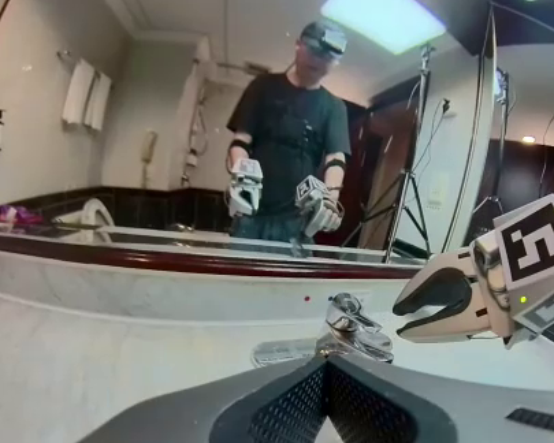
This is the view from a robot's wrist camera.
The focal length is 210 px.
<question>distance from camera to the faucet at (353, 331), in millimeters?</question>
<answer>263 mm</answer>
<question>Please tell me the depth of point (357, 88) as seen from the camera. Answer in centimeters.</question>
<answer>160.9 cm</answer>
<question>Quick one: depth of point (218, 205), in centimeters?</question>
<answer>217.7 cm</answer>
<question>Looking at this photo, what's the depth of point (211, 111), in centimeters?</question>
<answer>197.8 cm</answer>
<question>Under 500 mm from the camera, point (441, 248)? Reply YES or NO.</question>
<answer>NO</answer>
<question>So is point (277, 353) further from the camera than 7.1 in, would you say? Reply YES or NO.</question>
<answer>YES</answer>
